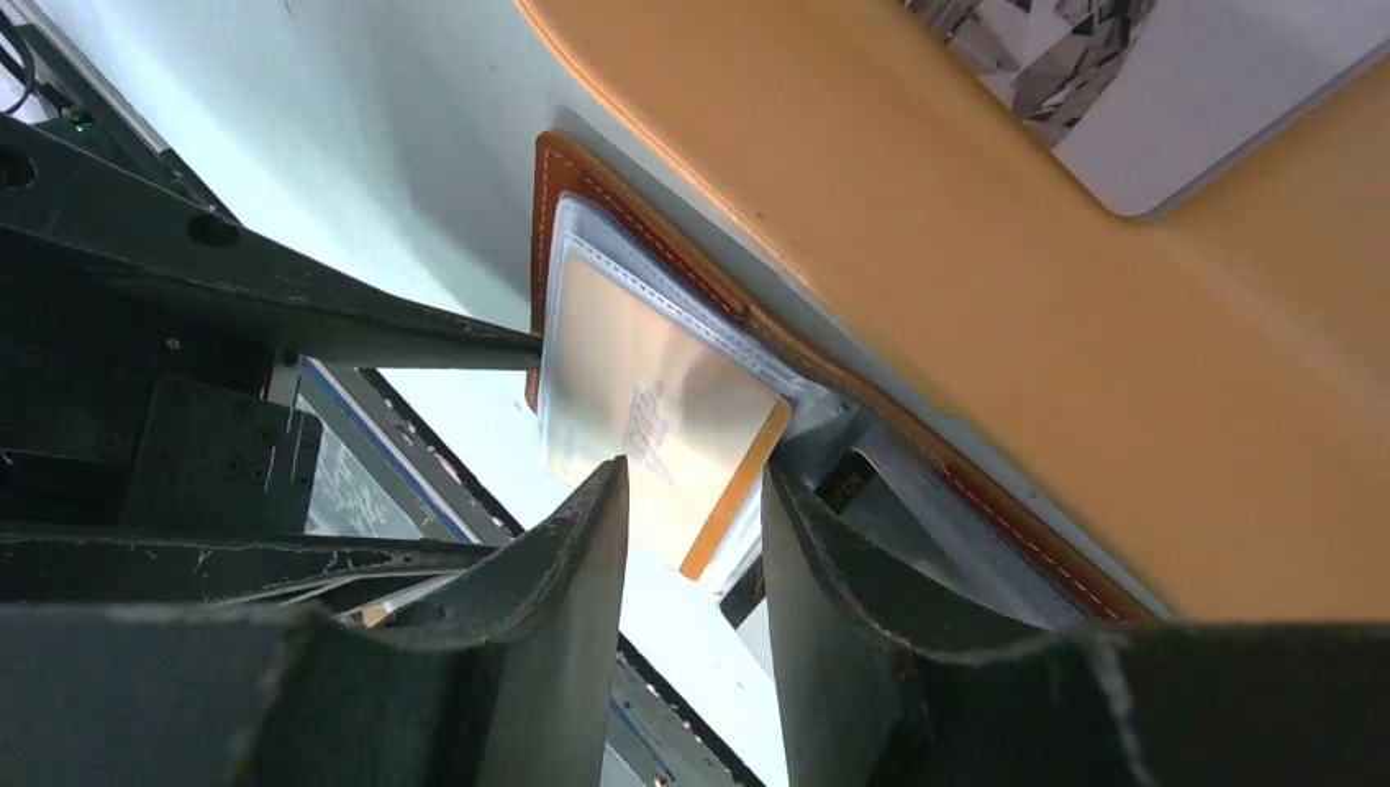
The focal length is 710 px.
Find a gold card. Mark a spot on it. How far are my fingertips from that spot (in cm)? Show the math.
Where the fingertips would meet: at (693, 474), depth ≈ 14.9 cm
Gold card: at (649, 397), depth ≈ 15.2 cm
Ahead = object depth - fingertip depth = 15.2 - 14.9 = 0.3 cm
Right of the fingertips ≈ -0.9 cm
Down from the fingertips ≈ -1.6 cm
Straight-line distance = sqrt(ahead^2 + right^2 + down^2) = sqrt(0.3^2 + (-0.9)^2 + (-1.6)^2) = 1.9 cm
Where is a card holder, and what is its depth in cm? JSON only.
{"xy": [571, 172], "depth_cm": 14.2}
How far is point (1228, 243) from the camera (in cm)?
7.2
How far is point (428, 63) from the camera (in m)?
0.164
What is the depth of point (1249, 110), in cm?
6.3
